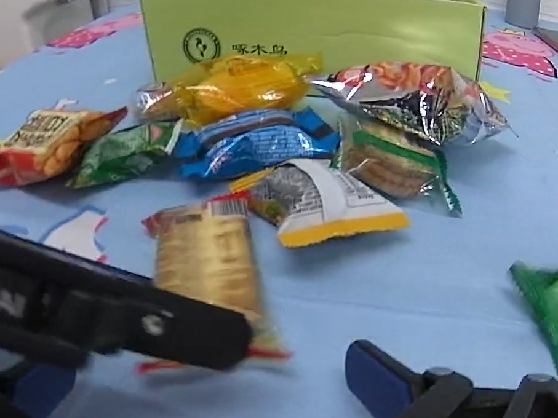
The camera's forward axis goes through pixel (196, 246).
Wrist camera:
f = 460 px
<question>Where in 3D space is the small green packet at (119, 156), relative to the camera? Use the camera axes x right, y down, z forward and give the answer in centimeters.</question>
<answer>-6.2, -4.8, 28.0</answer>
